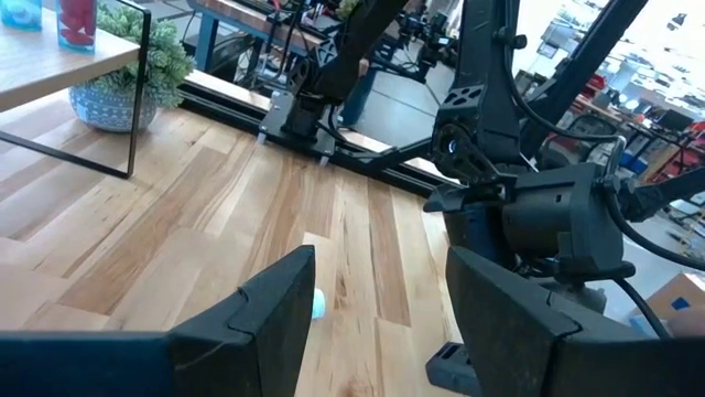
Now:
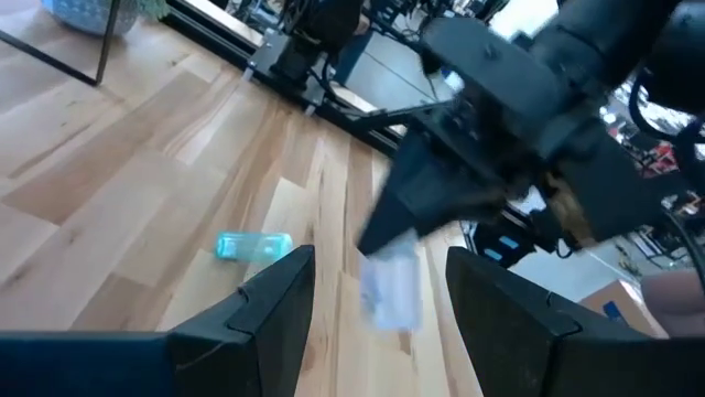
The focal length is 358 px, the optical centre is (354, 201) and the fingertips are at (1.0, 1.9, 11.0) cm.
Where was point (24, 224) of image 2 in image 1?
[80, 320]
